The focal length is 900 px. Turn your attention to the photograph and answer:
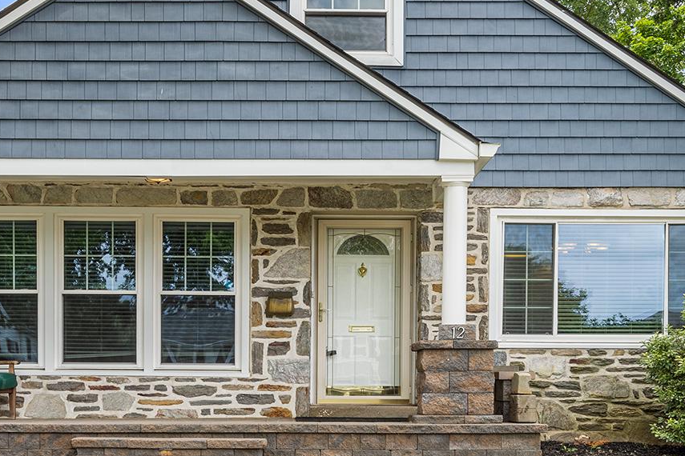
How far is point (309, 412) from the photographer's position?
8.92 meters

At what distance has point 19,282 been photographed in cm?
872

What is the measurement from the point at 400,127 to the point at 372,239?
2.08m

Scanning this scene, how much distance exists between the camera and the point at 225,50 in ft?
25.1

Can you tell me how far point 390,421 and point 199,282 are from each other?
2288mm

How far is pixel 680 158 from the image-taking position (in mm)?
9628

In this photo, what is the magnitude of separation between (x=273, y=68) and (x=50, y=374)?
3.75 m

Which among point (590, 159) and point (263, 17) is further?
point (590, 159)

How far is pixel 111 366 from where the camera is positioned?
8801 millimetres

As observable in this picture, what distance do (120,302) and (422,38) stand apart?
4.23 metres

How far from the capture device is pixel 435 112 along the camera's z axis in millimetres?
7566

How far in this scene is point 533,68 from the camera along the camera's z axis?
31.8ft

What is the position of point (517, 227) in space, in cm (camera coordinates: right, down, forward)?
(183, -2, 961)

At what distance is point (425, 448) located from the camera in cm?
757

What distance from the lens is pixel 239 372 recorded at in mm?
8918

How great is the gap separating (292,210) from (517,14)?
3.30 m

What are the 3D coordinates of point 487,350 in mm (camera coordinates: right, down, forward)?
(1187, 1006, 7593)

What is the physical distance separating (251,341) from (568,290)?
133 inches

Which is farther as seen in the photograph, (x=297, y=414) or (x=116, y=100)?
(x=297, y=414)

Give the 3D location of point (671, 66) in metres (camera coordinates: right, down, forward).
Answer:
(5.96, -2.97, 16.60)

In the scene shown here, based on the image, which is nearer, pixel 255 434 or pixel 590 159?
pixel 255 434
